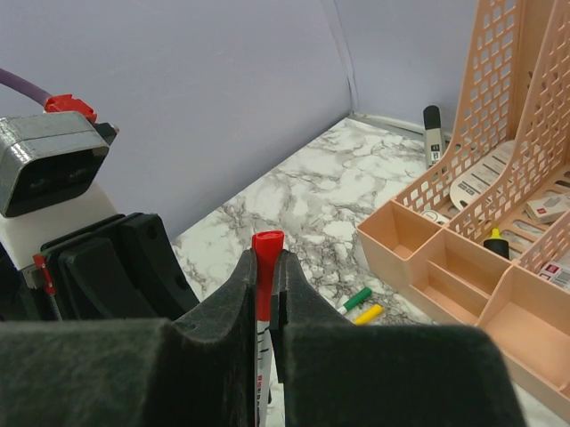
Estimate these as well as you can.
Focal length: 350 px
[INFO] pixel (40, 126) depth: 146mm
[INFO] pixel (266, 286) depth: 127mm
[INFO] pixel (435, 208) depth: 510mm
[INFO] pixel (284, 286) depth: 101mm
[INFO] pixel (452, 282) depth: 384mm
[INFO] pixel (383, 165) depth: 649mm
